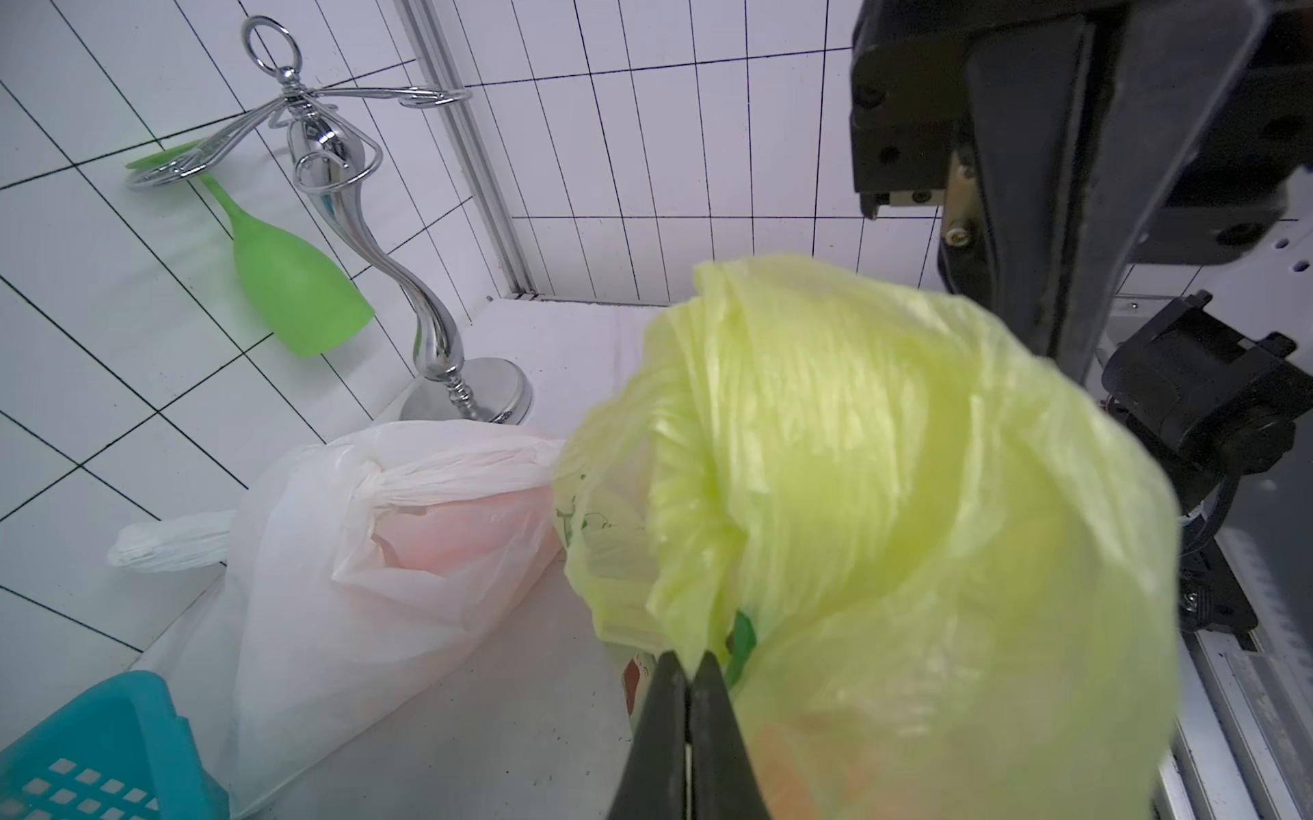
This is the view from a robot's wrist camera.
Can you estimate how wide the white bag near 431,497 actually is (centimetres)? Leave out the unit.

17.6

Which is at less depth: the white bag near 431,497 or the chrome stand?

white bag

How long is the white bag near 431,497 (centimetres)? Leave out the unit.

31.6

